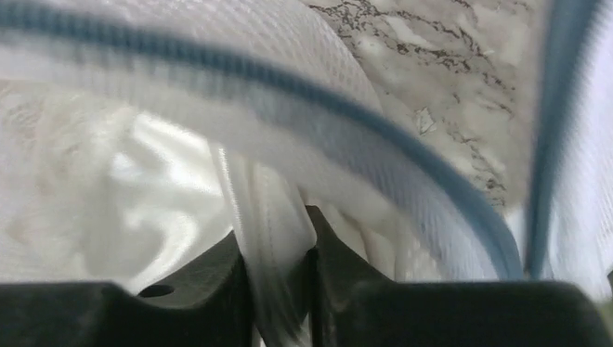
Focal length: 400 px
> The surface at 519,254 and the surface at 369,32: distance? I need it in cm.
They're about 11.3 cm apart.
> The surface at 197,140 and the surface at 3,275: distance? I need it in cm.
They're about 16.7 cm apart.
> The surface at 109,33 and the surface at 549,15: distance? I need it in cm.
They're about 16.3 cm apart.
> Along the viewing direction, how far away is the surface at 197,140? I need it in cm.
It's 16.6 cm away.
